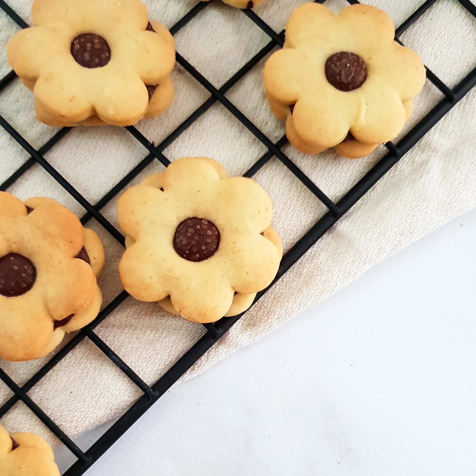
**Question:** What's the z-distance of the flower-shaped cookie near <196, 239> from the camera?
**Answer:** Depth: 24.7 centimetres.

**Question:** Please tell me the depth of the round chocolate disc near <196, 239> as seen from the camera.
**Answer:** About 24.7 centimetres from the camera.

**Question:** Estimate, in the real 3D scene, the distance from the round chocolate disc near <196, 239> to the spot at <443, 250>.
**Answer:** Roughly 9.7 centimetres.

